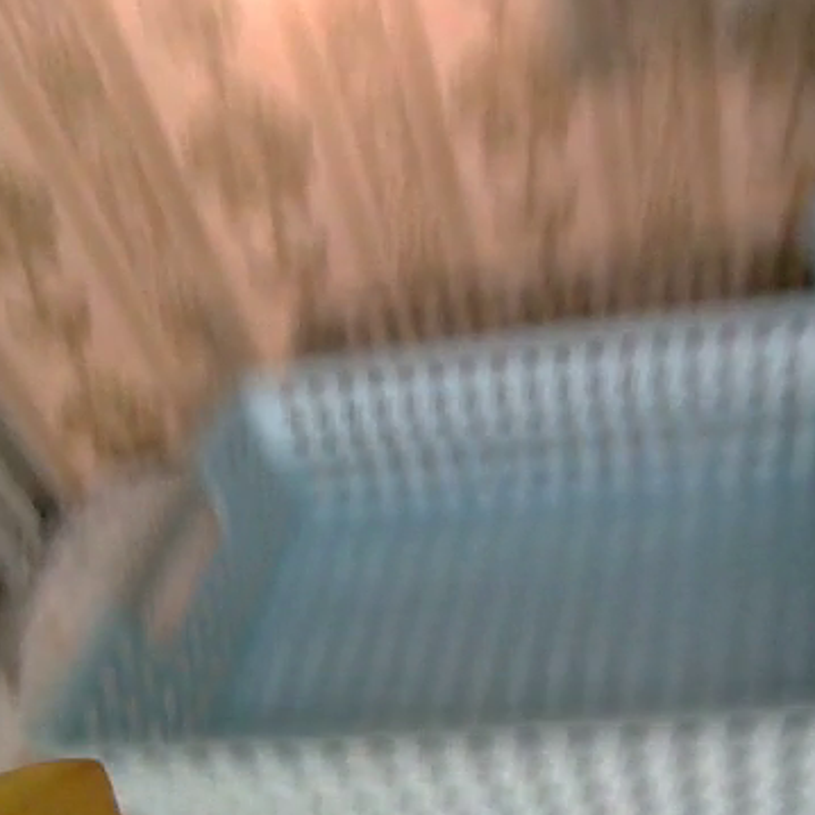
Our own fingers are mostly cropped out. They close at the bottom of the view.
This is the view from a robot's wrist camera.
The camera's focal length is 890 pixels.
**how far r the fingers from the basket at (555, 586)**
30.7 cm

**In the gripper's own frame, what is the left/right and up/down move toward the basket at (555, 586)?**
0.4 cm to the right and 14.9 cm down

